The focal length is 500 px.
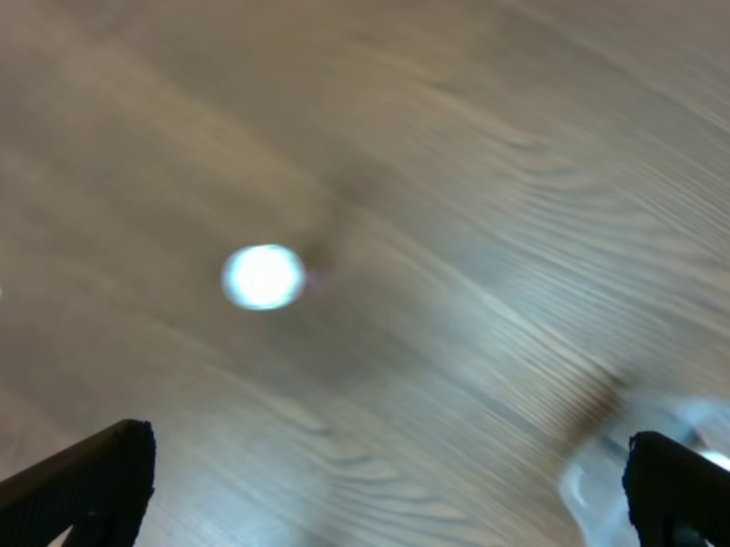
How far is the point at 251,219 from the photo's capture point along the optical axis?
402 mm

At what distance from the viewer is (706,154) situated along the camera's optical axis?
1.250ft

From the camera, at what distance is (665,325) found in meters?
0.380

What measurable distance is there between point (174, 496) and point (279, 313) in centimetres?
17.0

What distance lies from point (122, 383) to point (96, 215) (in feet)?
0.454

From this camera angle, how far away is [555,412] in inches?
15.13

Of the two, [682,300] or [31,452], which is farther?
[31,452]

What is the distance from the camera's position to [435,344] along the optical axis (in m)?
0.391

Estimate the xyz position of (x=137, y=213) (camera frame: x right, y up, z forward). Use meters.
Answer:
(-0.184, 0.049, 0.408)

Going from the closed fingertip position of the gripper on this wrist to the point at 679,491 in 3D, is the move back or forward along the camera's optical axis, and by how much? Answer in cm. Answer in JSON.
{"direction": "back", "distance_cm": 1.9}

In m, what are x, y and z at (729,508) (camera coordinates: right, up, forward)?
(0.050, -0.032, 0.065)

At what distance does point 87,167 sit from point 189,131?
0.089 m

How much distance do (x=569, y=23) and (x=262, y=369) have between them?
1.224 feet

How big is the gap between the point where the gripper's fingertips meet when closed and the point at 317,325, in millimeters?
305

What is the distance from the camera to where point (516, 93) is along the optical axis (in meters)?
0.391

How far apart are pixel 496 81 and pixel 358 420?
29.3 centimetres

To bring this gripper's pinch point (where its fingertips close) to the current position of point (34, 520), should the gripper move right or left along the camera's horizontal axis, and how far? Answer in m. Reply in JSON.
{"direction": "left", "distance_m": 0.048}

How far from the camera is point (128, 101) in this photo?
0.410 metres

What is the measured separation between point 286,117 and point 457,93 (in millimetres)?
138

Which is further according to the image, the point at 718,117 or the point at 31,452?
the point at 31,452

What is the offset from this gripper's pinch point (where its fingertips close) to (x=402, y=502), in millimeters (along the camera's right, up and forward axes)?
(26, -148, 295)

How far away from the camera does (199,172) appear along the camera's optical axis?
40.5 centimetres

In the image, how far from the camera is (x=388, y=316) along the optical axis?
0.394m

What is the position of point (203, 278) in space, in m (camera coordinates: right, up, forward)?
(-0.130, -0.004, 0.403)
